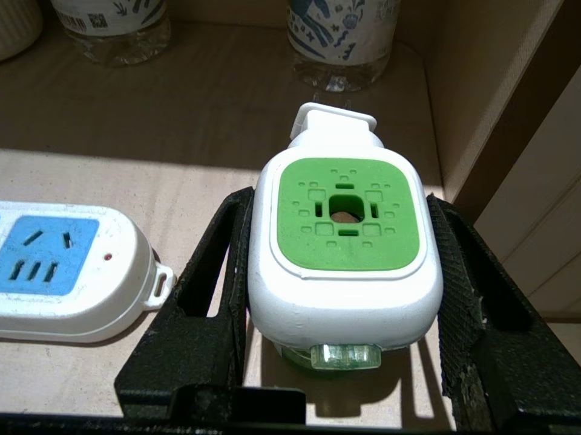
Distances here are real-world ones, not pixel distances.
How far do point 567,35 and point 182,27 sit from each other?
277 mm

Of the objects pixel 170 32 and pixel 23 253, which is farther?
pixel 170 32

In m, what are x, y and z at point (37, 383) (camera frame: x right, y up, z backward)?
(-0.102, -0.067, -0.161)

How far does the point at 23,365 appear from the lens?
165 mm

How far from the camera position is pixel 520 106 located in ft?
0.458

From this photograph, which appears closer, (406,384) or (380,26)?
(406,384)

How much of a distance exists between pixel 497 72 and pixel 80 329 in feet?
0.657

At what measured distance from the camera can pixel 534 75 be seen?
0.129 meters

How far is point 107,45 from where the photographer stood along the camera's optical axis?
0.871 ft

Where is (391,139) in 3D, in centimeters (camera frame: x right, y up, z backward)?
(6.4, 4.9, -24.1)

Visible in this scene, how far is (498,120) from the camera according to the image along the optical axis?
0.153 metres

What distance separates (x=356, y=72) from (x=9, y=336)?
23.2 cm

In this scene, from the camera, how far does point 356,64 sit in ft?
0.807

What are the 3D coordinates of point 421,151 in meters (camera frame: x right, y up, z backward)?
(0.081, 0.041, -0.235)

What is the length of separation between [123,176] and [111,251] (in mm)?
73

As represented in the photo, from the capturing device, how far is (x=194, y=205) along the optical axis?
214 mm

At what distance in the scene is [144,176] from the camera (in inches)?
8.87

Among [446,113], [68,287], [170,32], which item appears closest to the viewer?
[68,287]

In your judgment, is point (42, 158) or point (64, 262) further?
point (42, 158)

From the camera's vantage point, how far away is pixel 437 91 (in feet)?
0.809

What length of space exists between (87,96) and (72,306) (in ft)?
0.557

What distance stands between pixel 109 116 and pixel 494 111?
8.83 inches

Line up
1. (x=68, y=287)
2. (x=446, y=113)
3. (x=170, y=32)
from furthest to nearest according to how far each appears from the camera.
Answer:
(x=170, y=32), (x=446, y=113), (x=68, y=287)
